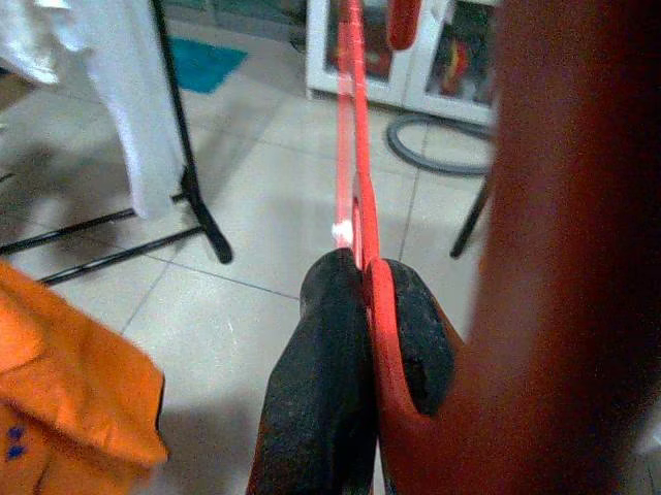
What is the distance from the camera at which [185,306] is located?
85.2 centimetres

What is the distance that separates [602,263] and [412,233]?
98.3cm

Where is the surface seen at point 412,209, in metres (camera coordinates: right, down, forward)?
(0.209, -0.083, 1.067)

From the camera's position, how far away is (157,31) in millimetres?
664

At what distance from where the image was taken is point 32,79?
0.65 metres

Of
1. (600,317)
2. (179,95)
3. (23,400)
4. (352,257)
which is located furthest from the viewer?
(179,95)

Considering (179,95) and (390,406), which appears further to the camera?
(179,95)

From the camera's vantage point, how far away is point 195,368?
780mm

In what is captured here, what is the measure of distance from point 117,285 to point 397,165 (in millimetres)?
765

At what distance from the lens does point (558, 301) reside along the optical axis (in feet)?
0.16

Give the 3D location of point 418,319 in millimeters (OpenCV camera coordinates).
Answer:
(14, 12, 66)

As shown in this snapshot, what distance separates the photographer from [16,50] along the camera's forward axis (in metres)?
0.62

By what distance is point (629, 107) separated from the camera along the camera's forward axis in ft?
0.15

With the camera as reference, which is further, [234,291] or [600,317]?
[234,291]

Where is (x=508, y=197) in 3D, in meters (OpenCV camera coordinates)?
(0.022, -0.006, 0.051)

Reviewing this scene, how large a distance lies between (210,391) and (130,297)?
0.27 meters

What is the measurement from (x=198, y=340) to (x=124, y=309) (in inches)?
6.58

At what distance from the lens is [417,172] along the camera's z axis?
1156 millimetres

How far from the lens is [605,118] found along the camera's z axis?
1.80 inches

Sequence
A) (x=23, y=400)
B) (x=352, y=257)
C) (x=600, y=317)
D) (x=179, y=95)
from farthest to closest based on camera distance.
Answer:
(x=179, y=95), (x=23, y=400), (x=352, y=257), (x=600, y=317)

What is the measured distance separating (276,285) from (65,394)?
0.60 m

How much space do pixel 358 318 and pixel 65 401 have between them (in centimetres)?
31.5

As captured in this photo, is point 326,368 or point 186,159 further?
point 186,159
